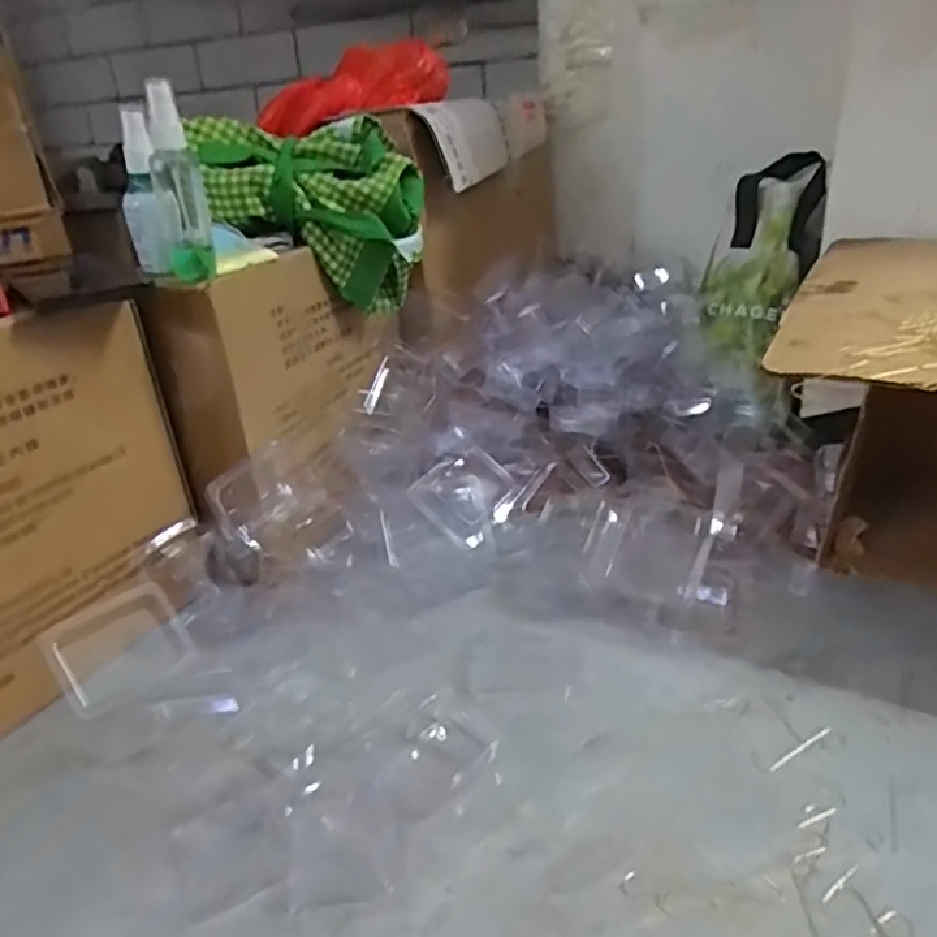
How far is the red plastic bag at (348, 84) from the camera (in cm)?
80.8
